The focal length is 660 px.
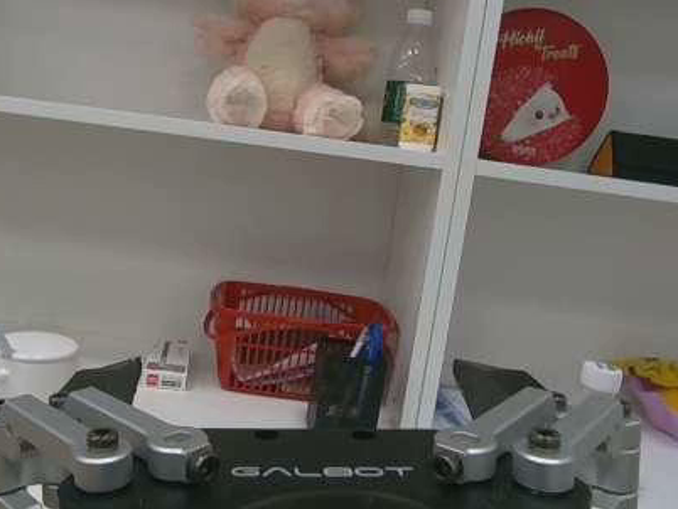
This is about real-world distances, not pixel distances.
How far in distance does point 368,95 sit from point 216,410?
19.59 inches

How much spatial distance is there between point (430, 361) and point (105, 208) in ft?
1.746

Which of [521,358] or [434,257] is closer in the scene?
[434,257]

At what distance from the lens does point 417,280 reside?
0.842 metres

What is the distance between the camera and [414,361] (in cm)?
81.9

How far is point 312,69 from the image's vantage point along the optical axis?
0.866 m

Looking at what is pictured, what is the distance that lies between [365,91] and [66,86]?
0.447m

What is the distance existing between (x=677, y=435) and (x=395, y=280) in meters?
0.442

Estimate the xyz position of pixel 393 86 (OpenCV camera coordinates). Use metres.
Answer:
(0.070, -0.218, 0.858)

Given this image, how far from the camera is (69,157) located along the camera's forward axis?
96.1cm

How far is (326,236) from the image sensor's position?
1.024 m

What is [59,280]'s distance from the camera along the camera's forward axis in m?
0.992

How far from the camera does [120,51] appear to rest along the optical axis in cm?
94.2

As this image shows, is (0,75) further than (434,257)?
Yes

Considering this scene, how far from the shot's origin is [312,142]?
75.5 cm

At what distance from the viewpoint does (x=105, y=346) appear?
0.964 metres

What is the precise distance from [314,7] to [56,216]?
498mm

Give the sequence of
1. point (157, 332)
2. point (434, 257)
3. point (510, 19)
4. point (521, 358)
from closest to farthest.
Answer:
point (434, 257)
point (510, 19)
point (157, 332)
point (521, 358)

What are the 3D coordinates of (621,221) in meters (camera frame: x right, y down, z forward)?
(0.436, -0.053, 1.073)

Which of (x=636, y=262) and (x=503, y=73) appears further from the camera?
(x=636, y=262)

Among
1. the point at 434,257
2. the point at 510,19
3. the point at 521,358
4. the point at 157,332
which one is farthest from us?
the point at 521,358

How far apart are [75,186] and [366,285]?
0.476 metres

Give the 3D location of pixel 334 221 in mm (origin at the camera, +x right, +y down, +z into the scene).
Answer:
(-8, -52, 1021)
